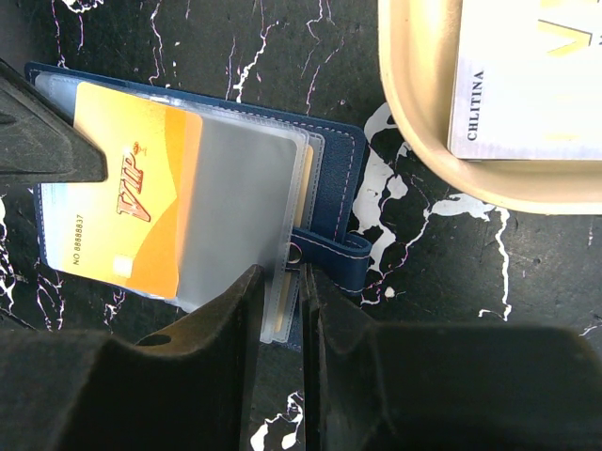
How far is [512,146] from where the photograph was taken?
0.10 m

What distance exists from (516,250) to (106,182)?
163mm

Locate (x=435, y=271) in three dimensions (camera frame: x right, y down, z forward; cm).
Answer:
(5.1, 1.6, 14.0)

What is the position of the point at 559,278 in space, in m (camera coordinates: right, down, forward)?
(0.089, 0.017, 0.126)

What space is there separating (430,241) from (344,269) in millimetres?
33

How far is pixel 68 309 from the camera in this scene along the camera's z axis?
225 millimetres

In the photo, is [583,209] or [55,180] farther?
[55,180]

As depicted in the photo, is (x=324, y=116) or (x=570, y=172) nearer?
(x=570, y=172)

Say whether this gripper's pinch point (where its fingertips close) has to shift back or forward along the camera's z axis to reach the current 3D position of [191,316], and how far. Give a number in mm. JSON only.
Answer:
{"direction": "back", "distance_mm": 60}

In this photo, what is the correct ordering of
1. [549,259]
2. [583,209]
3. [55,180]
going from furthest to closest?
1. [55,180]
2. [549,259]
3. [583,209]

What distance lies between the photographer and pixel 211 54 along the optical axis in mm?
140

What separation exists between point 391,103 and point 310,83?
5.6 cm

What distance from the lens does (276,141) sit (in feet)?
0.45

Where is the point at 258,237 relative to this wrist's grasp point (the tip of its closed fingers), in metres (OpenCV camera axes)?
(-0.009, -0.013, 0.000)

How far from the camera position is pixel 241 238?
6.01 inches

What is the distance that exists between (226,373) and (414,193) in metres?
0.09

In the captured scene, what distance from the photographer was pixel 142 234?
0.16 m

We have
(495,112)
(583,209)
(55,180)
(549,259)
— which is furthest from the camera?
(55,180)

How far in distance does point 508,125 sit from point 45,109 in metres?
0.16

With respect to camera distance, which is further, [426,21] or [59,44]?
[59,44]

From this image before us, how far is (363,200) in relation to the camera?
14.0cm

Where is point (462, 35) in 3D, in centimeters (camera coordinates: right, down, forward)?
(4.2, -5.0, 9.5)

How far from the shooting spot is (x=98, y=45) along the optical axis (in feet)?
0.51

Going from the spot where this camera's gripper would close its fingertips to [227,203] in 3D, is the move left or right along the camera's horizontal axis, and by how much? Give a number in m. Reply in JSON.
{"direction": "left", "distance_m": 0.022}

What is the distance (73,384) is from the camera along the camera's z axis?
30 mm

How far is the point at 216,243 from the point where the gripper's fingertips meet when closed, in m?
0.03

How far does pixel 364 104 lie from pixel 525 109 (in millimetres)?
50
